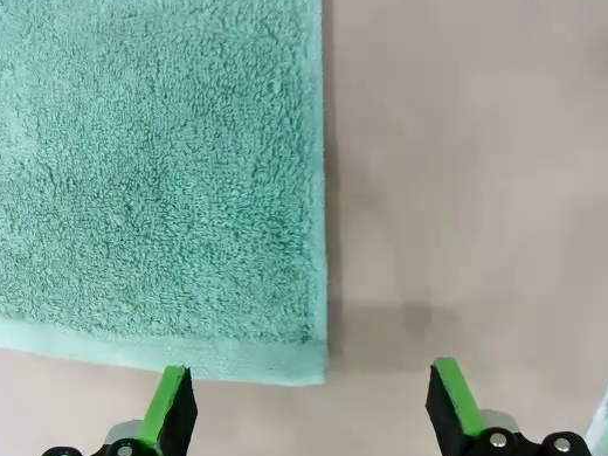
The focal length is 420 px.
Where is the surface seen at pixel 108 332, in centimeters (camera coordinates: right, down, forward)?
(-8.7, 4.5, 17.0)

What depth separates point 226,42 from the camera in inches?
5.12

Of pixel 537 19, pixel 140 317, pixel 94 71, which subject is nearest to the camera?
pixel 537 19

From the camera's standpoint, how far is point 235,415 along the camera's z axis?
17.5 cm

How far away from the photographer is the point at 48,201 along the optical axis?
0.155 metres

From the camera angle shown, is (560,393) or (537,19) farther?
(560,393)

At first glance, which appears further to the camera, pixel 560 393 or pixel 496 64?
pixel 560 393

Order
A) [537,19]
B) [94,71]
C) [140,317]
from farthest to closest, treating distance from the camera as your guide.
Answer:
[140,317] > [94,71] > [537,19]

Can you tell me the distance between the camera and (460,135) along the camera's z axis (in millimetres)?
131

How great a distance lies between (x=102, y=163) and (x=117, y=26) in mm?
52

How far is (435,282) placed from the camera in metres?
0.146

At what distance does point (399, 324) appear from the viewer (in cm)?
15.3

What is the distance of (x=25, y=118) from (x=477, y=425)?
0.638 feet

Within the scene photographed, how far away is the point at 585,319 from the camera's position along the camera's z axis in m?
0.143

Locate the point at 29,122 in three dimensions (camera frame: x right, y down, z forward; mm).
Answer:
(-113, -45, 146)

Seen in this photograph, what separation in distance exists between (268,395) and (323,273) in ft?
0.205

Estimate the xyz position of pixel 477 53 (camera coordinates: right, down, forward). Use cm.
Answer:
(5.6, -5.8, 12.2)

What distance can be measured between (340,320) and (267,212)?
0.160 feet

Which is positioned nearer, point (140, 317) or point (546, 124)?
point (546, 124)

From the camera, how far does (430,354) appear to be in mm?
155

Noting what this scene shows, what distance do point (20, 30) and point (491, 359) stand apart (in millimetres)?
236

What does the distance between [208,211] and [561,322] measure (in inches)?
5.62

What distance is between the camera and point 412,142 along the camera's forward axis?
0.439 feet
